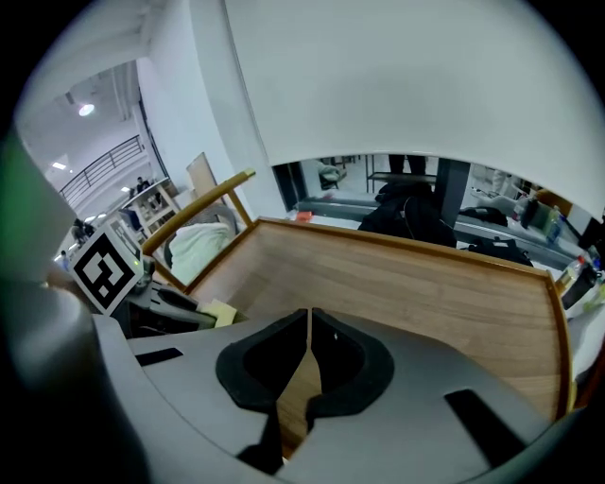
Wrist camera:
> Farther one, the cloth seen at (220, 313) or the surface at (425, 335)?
the cloth seen at (220, 313)
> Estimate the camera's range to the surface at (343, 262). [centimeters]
21.5 centimeters
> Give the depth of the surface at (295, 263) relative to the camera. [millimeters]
240 millimeters
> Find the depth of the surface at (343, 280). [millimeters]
193 millimeters
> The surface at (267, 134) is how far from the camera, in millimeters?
626 millimeters
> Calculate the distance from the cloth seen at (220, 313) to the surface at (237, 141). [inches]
30.2 inches
